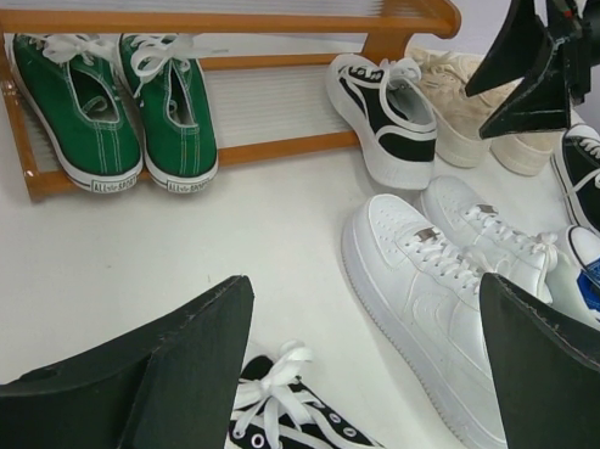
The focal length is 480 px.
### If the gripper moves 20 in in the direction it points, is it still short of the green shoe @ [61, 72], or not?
nope

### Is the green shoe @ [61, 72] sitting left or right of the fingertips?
Left for the green shoe @ [61, 72].

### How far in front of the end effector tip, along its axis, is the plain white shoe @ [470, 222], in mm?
250 mm ahead.

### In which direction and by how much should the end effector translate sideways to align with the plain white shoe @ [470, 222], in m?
0.113 m to the right, more or less.

